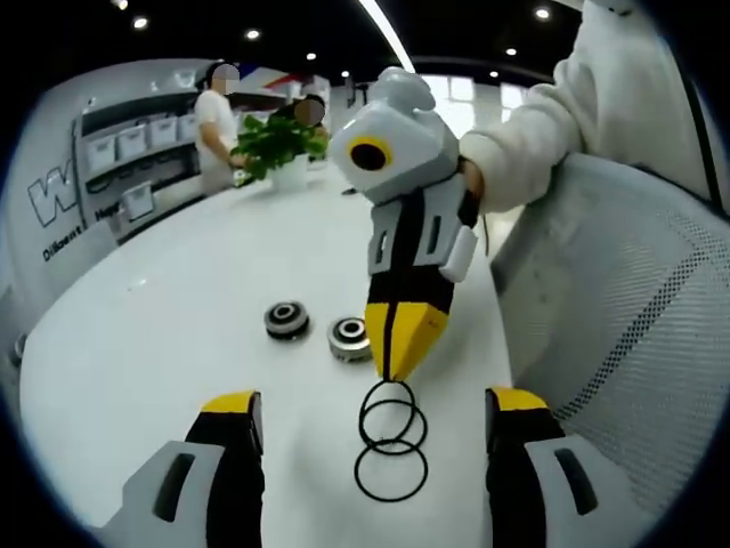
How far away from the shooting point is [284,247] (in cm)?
38.1

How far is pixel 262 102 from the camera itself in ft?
7.732

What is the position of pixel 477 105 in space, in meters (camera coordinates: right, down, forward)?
(2.152, -3.494, 3.575)

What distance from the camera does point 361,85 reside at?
165.4cm

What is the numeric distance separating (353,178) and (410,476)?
200 mm

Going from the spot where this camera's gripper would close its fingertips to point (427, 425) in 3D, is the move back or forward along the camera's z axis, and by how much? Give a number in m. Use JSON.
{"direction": "forward", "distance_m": 0.022}

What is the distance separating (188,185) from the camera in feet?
5.840

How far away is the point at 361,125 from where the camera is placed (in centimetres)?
12.4

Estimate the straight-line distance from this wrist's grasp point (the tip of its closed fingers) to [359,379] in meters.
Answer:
0.060

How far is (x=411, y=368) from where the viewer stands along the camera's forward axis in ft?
0.432

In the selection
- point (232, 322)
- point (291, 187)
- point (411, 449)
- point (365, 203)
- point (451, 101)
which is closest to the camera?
point (411, 449)

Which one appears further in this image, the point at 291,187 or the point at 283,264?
the point at 291,187

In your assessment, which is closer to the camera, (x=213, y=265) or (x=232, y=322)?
(x=232, y=322)

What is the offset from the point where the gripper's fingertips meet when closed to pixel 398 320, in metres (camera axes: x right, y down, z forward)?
(0.013, -0.036, 0.019)

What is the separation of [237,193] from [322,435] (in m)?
1.088

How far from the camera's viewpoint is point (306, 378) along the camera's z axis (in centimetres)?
17.3

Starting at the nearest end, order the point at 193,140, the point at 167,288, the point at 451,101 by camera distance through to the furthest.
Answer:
the point at 167,288
the point at 193,140
the point at 451,101

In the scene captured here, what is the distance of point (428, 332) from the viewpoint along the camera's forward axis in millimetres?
130

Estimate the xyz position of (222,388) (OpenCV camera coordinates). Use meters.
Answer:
(-0.121, 0.090, 0.158)

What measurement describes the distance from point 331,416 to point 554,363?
192mm

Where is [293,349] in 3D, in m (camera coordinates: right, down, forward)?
(-0.067, 0.062, 0.198)

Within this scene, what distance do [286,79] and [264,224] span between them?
4.049 meters

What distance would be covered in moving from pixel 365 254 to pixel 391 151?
0.216 m

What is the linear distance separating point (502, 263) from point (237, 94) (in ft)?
10.060

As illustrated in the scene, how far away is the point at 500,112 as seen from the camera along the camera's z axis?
3472 mm

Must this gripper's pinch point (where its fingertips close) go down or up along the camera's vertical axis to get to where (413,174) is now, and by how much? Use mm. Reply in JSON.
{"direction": "up", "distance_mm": 127}

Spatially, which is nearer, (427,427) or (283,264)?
(427,427)
